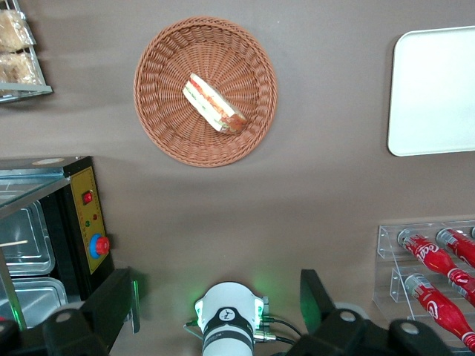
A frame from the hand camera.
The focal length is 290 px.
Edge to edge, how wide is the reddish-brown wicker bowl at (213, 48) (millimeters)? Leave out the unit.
289
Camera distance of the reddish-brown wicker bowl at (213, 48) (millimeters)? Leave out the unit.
598
